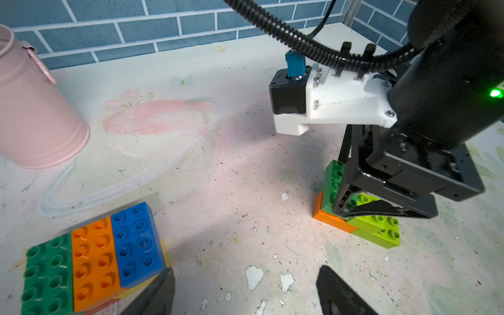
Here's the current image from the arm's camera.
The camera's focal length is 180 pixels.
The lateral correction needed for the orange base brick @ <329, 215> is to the right.
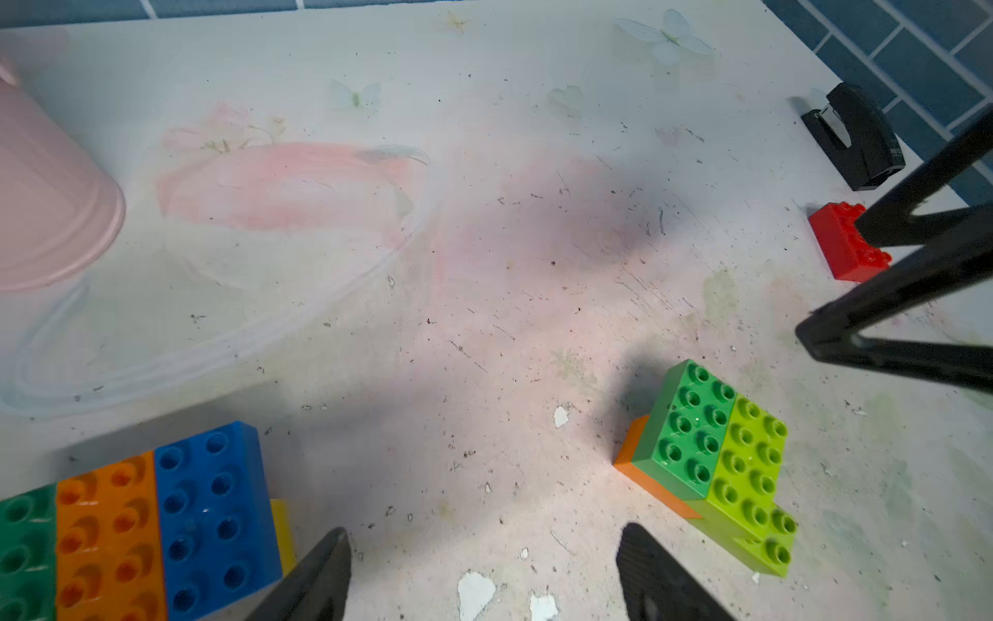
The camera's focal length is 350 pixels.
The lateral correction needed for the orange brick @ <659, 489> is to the right.
